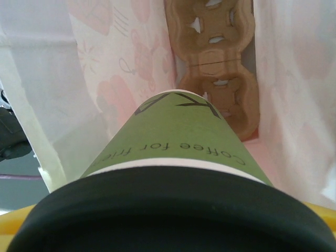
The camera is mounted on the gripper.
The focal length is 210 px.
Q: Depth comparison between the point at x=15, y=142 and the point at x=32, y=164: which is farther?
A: the point at x=32, y=164
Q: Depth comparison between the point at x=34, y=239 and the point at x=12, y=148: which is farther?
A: the point at x=12, y=148
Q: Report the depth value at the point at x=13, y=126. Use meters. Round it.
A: 0.33 meters
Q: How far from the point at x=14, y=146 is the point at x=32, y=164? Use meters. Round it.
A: 0.22 meters
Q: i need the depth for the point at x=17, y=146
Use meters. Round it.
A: 0.33 meters
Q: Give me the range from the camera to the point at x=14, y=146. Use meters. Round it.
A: 0.33 meters
